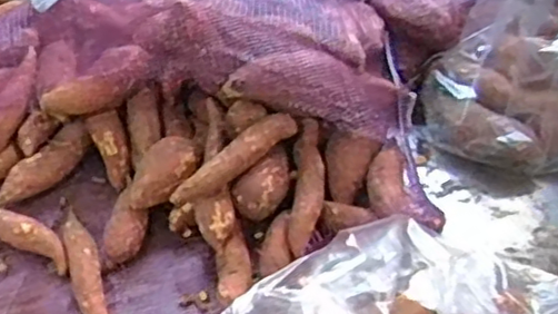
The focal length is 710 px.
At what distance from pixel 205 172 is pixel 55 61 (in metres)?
0.303

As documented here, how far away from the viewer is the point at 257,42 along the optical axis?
84.9 cm

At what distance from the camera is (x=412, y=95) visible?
3.027 ft

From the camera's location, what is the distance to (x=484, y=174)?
0.920m

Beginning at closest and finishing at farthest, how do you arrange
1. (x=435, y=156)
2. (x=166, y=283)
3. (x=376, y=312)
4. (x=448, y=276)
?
(x=448, y=276)
(x=376, y=312)
(x=166, y=283)
(x=435, y=156)

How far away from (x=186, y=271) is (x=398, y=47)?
41.2cm

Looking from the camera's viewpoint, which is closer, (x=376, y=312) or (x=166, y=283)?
(x=376, y=312)

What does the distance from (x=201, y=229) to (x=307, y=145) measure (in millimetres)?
186

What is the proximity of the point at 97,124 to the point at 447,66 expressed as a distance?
467 mm

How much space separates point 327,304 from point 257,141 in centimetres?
28.6

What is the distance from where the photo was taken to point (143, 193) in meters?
0.846

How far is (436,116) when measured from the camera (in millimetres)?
924

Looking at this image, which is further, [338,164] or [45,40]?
[45,40]

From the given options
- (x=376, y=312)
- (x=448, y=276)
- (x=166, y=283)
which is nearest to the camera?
(x=448, y=276)

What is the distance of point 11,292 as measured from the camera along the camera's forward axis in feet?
2.694

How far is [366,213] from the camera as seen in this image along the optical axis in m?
0.805

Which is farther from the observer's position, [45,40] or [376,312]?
[45,40]

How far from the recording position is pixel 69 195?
3.010ft

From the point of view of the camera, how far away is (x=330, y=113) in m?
0.834

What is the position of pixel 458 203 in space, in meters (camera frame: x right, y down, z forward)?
(0.224, 0.058, 0.900)

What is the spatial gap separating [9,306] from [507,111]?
646mm

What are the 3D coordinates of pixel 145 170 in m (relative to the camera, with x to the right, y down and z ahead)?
(-0.164, 0.017, 0.856)

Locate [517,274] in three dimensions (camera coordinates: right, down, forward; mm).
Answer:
(207, 102, 629)
